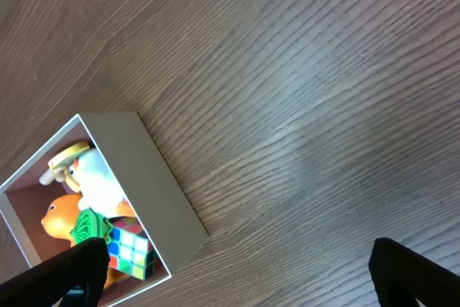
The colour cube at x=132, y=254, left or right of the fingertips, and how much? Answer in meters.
0.122 m left
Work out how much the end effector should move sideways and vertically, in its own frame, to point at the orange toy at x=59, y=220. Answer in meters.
0.228 m left; 0.155 m down
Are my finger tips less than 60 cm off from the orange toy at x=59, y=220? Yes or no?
yes
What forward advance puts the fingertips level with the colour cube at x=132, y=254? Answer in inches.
around 6.8 in
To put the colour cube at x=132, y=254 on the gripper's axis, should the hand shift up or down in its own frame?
down
